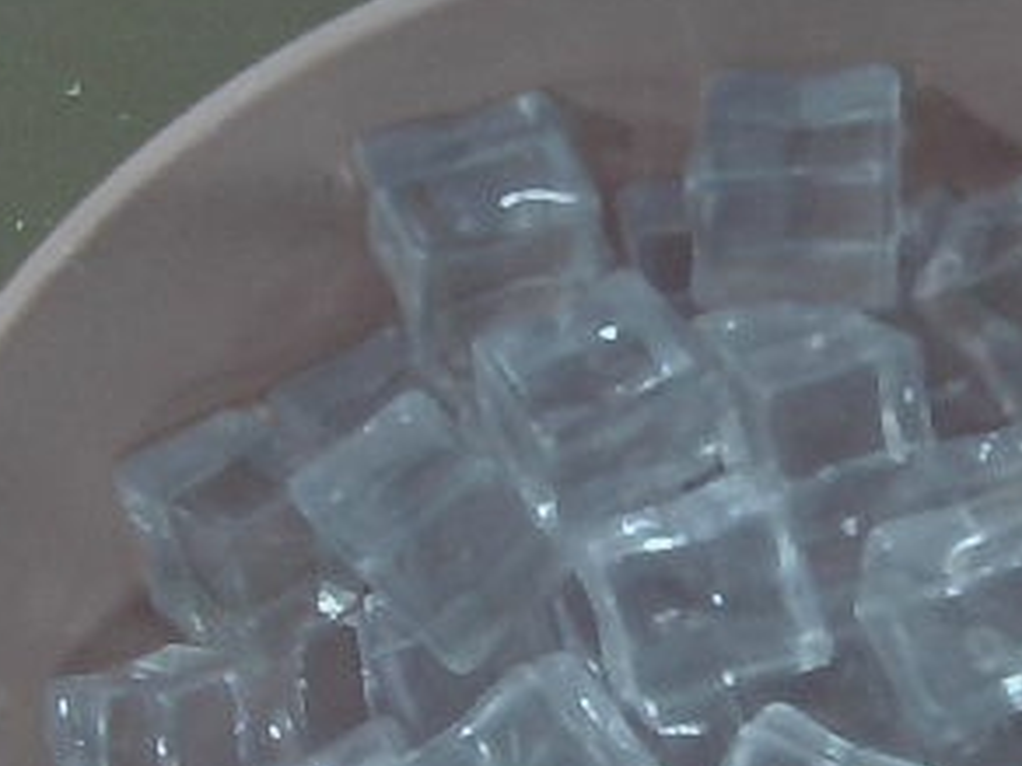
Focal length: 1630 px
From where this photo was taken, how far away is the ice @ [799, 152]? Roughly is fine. About 0.19 metres from the camera.
